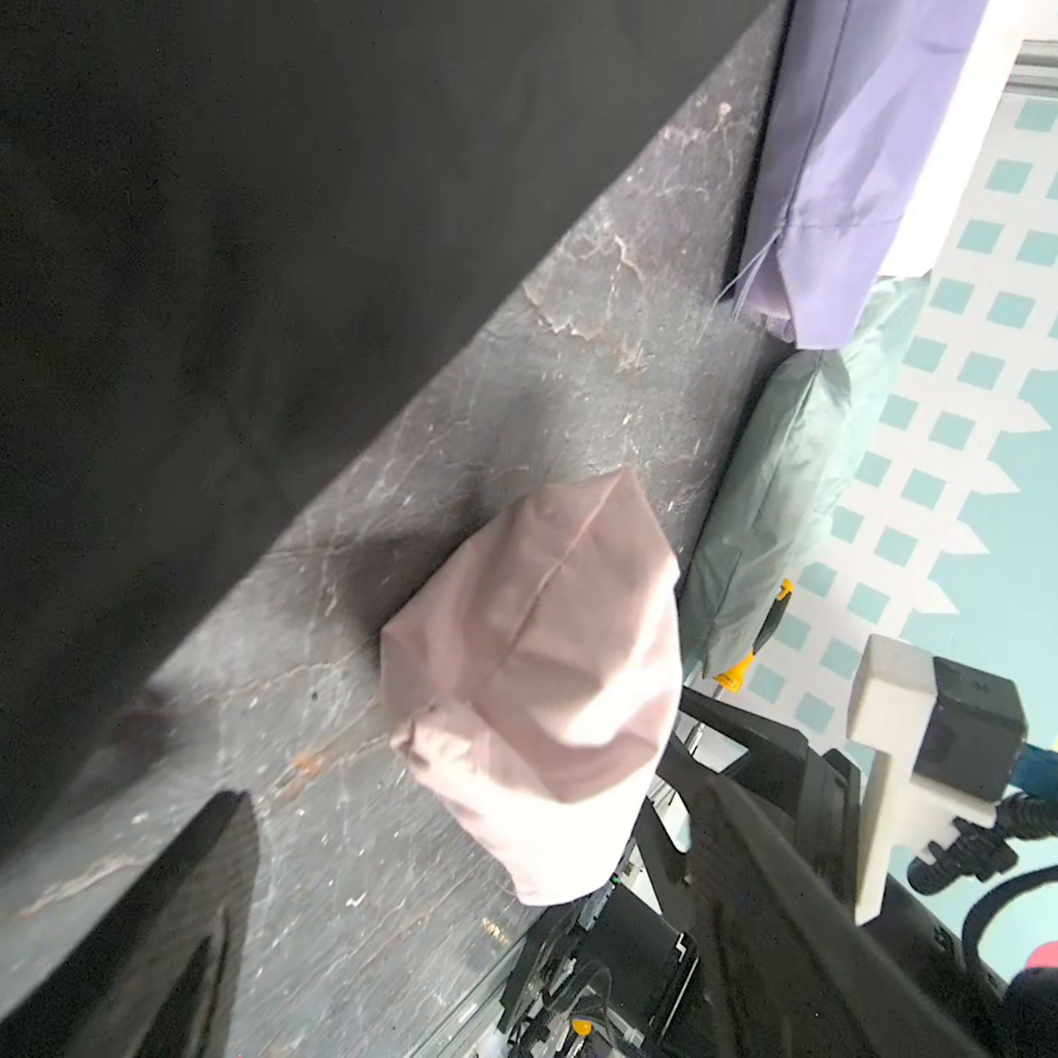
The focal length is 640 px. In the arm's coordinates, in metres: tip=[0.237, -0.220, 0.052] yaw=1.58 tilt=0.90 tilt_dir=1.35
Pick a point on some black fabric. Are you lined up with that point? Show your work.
Black fabric: at (31, 215)
Spot straight below the gripper: (295, 679)
Error right in the image ≈ -0.014 m
Error up in the image ≈ 0.080 m
Image right, in the arm's axes = (cos(yaw), sin(yaw)) = (cos(1.58), sin(1.58)) = (-0.009, 1.000)
Image up, in the arm's axes = (-sin(yaw), cos(yaw)) = (-1.000, -0.009)
Move = error right × image right + error up × image up = -0.014 × (-0.009, 1.000) + 0.080 × (-1.000, -0.009) = (-0.080, -0.015) m
Goal = tip + move = (0.237, -0.220) + (-0.080, -0.015) = (0.157, -0.235) m
Distance to move = √((-0.080)² + (-0.015)²) = 0.081 m
Lined up (within 0.02 m)? 0.081 ≥ 0.02, so no
